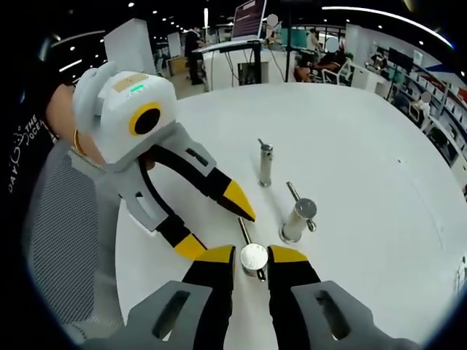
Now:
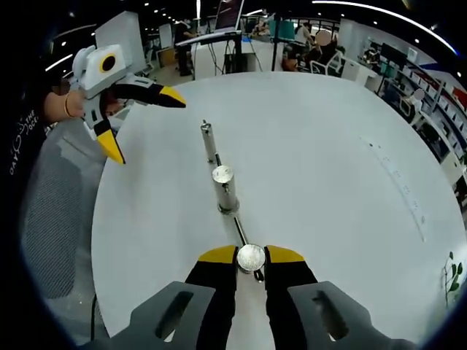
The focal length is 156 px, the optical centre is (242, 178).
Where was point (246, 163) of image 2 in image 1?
[299, 187]
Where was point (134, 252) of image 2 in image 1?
hidden
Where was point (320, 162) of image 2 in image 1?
[363, 183]
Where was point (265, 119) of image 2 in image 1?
[307, 137]
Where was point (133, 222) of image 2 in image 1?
[173, 255]
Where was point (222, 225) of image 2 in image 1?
hidden
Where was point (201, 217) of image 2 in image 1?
hidden
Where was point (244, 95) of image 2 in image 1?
[278, 109]
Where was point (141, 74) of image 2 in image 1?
hidden
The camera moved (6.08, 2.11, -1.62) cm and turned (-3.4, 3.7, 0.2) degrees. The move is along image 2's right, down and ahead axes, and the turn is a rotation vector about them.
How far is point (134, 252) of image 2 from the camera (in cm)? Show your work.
Match in image 1: hidden, so can't triangulate
Depth ≈ 14.7 cm
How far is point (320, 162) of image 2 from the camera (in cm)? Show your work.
Match in image 1: (363, 183)
Lens distortion: too large to triangulate
Depth ≈ 23.0 cm
